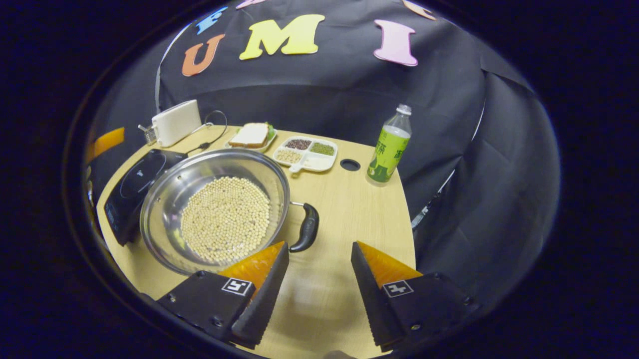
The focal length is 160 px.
1. Is point (402, 182) more in the foreground than point (197, 249)?
Options: Yes | No
No
2. how far away is point (248, 131) from the camera in this shot
Options: 45.2 centimeters | 28.1 centimeters | 17.5 centimeters
45.2 centimeters
3. In this picture, how far from the camera is point (256, 155)?
Options: 19.8 centimeters | 30.9 centimeters
30.9 centimeters
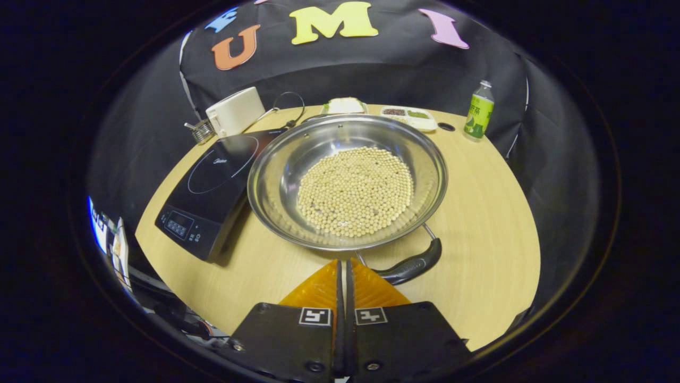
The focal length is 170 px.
4. Is point (278, 82) more in the foreground than point (386, 189)?
Options: No | Yes
No
5. how far away is point (355, 180) from the camera in this shot
Options: 12.7 centimeters | 5.9 centimeters | 27.3 centimeters | 58.5 centimeters
27.3 centimeters
6. In this picture, how far from the camera is point (477, 163)?
Options: 29.6 centimeters | 71.8 centimeters | 46.1 centimeters
29.6 centimeters
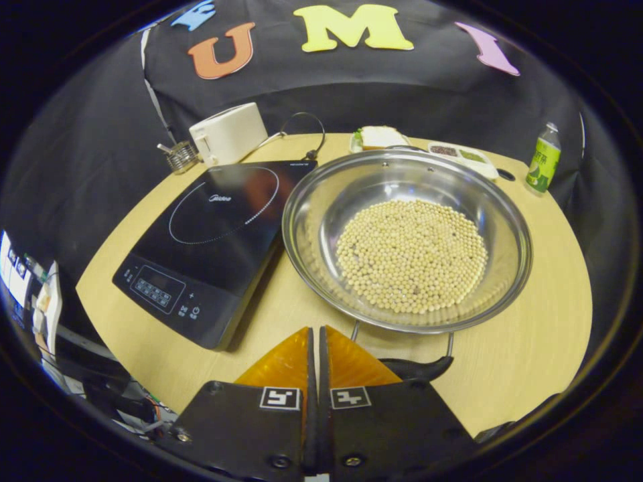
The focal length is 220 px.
7. Is point (423, 185) more in the foreground than point (196, 258)?
Options: No | Yes
No
8. how far away is point (475, 236) from the camera in this shot
Options: 23.9 centimeters | 47.5 centimeters
23.9 centimeters
9. In this picture, how far from the camera is point (320, 99)?
Options: 237.7 centimeters | 116.7 centimeters | 484.4 centimeters | 57.3 centimeters
57.3 centimeters
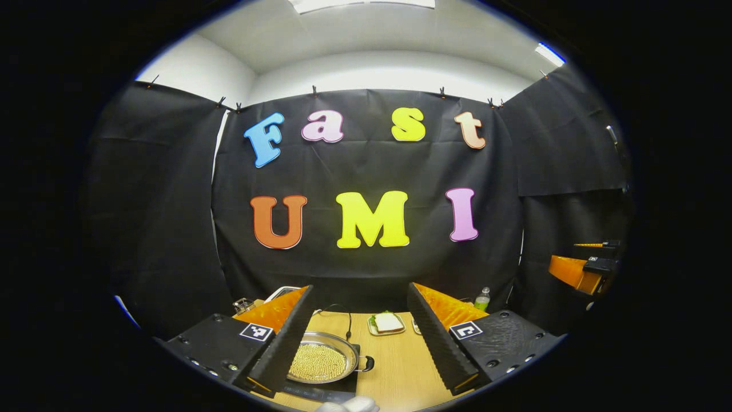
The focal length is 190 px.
10. how far away is point (498, 107) from the camera in this shot
Options: 52.0 centimeters | 18.7 centimeters | 31.2 centimeters | 86.8 centimeters
86.8 centimeters
11. In this picture, how far from the camera is point (413, 252)?
Options: 38.2 centimeters | 82.7 centimeters
82.7 centimeters
